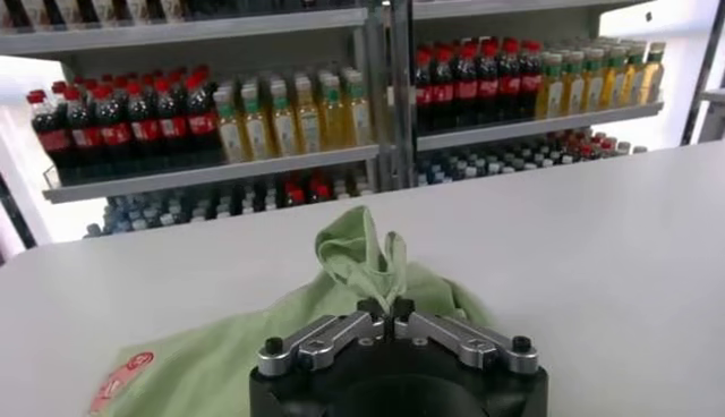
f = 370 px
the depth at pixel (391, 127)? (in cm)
98.8cm

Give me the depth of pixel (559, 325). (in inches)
12.3in

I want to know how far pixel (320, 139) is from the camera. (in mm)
1065mm

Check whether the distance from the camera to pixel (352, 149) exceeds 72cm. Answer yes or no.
yes

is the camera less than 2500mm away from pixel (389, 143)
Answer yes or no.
yes

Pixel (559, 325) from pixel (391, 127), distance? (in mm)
754mm

